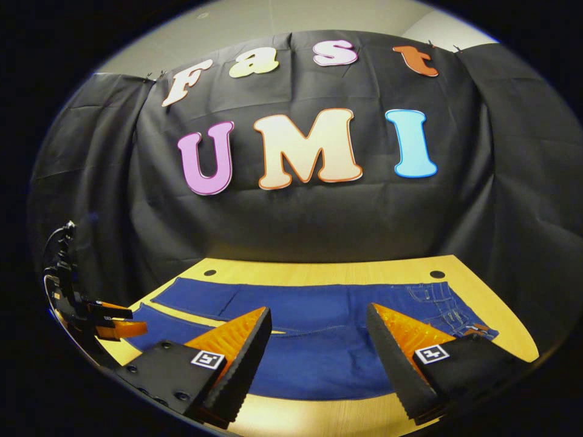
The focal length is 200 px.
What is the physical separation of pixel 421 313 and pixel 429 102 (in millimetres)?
875

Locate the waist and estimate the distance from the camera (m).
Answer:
(463,315), 0.265 m

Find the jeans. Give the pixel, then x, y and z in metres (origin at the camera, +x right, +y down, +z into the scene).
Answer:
[317, 346], at (0.045, 0.306, 0.328)

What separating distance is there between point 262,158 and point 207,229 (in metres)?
0.443

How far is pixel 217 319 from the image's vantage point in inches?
17.73

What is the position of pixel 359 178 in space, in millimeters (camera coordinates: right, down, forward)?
(239, -164, 656)

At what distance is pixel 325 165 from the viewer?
2.179ft

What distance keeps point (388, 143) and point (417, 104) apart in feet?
0.865

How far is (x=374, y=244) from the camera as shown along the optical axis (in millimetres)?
703

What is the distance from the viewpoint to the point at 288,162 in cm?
69.8

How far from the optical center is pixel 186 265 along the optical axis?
3.039 ft

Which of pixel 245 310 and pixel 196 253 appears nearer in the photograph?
pixel 245 310

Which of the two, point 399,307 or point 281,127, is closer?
point 399,307

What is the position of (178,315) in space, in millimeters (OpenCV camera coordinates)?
(-364, 331, 457)

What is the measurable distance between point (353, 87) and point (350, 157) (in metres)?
0.357

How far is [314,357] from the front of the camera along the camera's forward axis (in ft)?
0.969

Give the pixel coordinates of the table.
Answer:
(317, 419)

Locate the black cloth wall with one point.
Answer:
(317,224)

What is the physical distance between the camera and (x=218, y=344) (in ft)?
0.282

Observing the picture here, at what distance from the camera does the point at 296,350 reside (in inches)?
12.82

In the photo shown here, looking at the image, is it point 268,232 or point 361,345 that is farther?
point 268,232
